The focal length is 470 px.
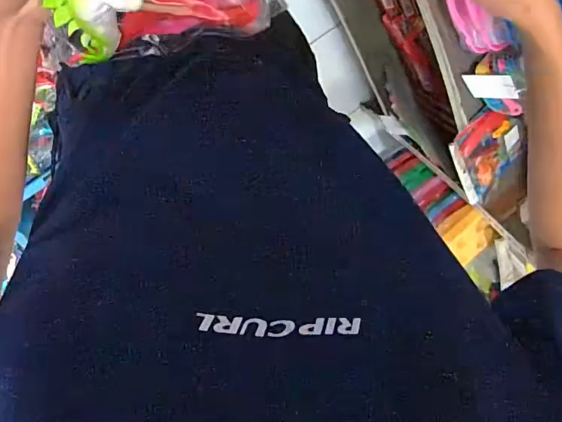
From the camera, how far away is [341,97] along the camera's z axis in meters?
1.625

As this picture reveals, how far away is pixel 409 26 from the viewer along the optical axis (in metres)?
1.083

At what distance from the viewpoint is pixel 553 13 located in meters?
0.262

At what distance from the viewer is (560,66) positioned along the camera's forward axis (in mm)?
273

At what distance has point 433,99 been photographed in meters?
1.275

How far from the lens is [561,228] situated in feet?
1.107

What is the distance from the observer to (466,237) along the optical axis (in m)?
1.119
